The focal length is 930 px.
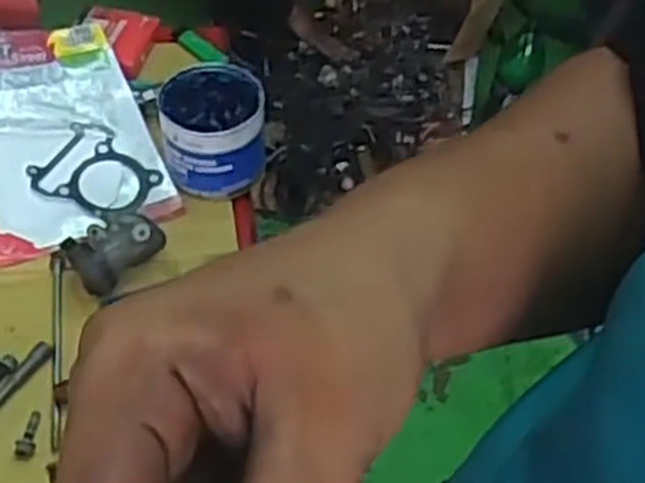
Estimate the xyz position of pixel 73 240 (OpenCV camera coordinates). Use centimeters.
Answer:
(-23.0, -0.1, 85.3)

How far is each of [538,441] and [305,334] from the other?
0.11m

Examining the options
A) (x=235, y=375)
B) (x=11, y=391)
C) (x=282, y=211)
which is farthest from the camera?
(x=282, y=211)

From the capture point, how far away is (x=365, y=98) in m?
1.98

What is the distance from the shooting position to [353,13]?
2.31 meters

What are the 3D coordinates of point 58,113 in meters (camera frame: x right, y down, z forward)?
(-0.273, -0.133, 0.958)

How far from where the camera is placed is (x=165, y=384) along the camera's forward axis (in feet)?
0.66

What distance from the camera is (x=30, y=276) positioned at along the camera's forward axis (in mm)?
857

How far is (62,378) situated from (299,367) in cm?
62.0

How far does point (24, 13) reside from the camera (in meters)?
1.13

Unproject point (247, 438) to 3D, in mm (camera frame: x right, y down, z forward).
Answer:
(-17, 46, 214)

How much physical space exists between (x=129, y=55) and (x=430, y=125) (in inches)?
42.97

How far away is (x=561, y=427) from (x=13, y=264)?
679 mm

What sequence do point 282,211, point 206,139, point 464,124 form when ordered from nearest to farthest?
point 206,139
point 282,211
point 464,124

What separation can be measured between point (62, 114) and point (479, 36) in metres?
1.49

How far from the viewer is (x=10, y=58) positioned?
3.217ft

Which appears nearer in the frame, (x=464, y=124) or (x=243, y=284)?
(x=243, y=284)

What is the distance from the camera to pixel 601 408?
10.82 inches

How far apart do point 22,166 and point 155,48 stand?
0.788 ft

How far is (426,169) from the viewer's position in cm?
31.3

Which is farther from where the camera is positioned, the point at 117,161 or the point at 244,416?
the point at 117,161

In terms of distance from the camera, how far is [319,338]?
0.22 m

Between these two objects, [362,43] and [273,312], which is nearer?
[273,312]
